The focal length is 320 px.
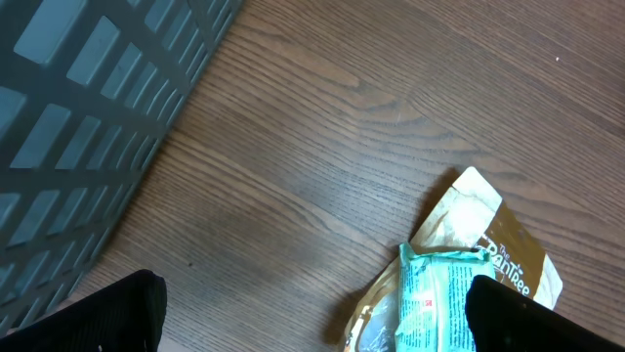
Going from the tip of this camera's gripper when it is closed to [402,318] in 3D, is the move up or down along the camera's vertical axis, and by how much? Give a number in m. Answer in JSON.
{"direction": "down", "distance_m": 0.082}

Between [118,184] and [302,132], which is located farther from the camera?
[302,132]

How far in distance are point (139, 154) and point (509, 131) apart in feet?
1.069

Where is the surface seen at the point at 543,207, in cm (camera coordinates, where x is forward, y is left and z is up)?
(30.6, -22.3, -3.0)

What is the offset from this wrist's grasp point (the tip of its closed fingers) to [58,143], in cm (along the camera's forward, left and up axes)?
(4.1, 11.0, 4.8)

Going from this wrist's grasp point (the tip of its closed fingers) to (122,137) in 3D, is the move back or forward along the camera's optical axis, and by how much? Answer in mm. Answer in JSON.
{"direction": "forward", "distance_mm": 94}

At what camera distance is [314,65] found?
290 millimetres

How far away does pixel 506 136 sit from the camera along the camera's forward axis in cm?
30.5

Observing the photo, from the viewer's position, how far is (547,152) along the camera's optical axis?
30.8cm

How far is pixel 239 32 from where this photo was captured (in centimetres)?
28.5

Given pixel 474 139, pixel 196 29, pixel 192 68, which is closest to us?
pixel 196 29

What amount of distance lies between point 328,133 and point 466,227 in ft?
0.467

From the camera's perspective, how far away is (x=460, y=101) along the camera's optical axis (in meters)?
0.302

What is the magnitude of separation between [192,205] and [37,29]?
19.4 cm

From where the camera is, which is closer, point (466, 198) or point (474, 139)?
point (466, 198)

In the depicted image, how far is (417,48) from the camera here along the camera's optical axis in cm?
30.0

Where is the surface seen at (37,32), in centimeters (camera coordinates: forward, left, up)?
(9.9, 8.7, 4.5)

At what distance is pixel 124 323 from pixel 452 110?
0.302m

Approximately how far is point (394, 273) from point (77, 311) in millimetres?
250

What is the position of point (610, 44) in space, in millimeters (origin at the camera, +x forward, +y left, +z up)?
(317, -299, 133)

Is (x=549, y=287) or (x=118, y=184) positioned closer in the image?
(x=118, y=184)

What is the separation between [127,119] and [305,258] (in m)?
0.178

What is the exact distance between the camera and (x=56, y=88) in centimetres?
11.8

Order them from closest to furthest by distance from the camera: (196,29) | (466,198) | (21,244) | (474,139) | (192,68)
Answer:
(21,244) → (196,29) → (192,68) → (466,198) → (474,139)

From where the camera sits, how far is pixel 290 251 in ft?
0.931

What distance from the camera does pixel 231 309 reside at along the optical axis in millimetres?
278

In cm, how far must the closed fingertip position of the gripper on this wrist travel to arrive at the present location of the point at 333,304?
20.8
